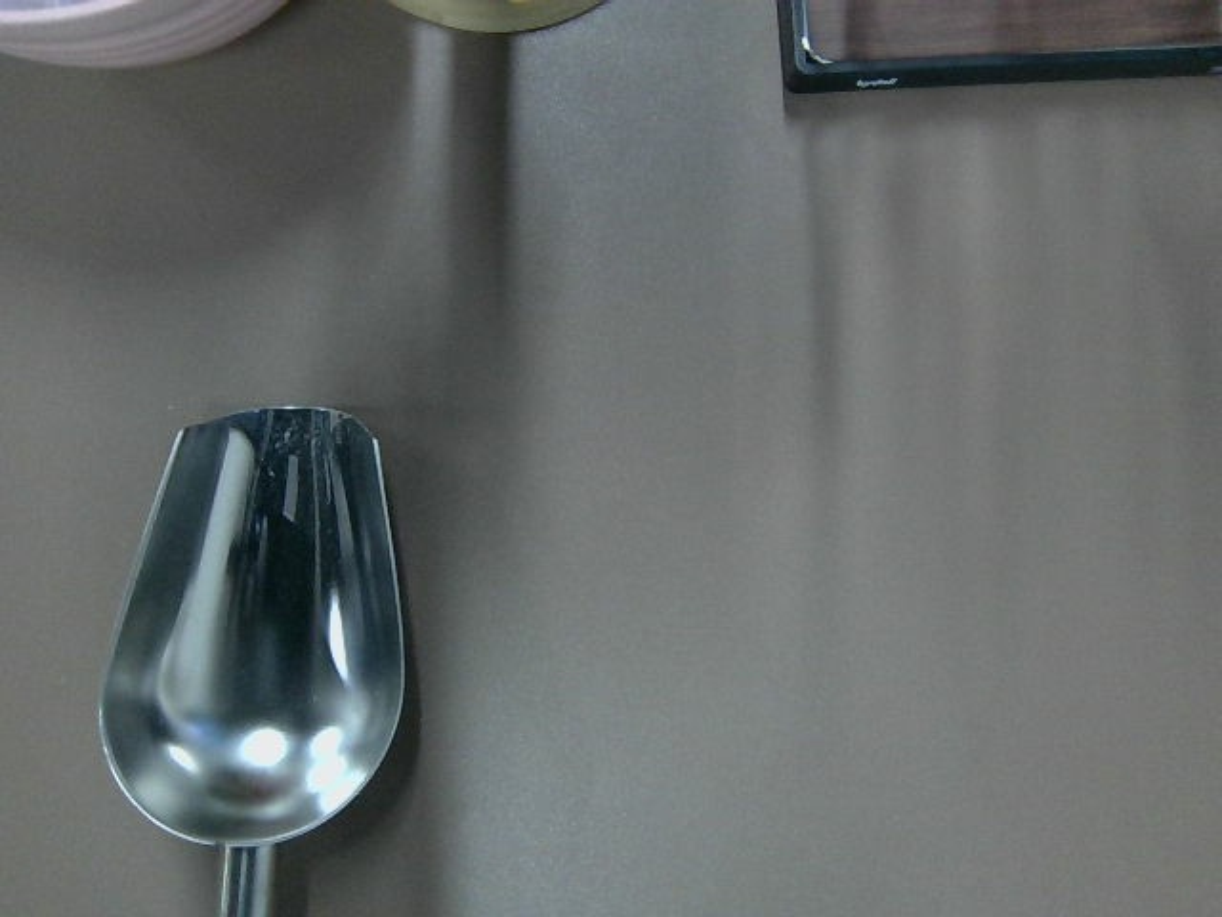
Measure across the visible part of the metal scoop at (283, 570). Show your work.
Actual size ≈ 14.7 cm
Edges: (215, 843), (324, 409)
Apparent size = √((324 - 215)² + (843 - 409)²) = 447 px
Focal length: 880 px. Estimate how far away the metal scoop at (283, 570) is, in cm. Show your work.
Depth = focal length × actual size / apparent size = 880 × 14.7 / 447 = 28.9 cm
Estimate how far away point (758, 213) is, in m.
0.343
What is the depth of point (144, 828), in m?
0.322
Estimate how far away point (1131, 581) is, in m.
0.345
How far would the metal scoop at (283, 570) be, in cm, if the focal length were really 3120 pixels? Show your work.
Depth = focal length × actual size / apparent size = 3120 × 14.7 / 447 = 102.6 cm
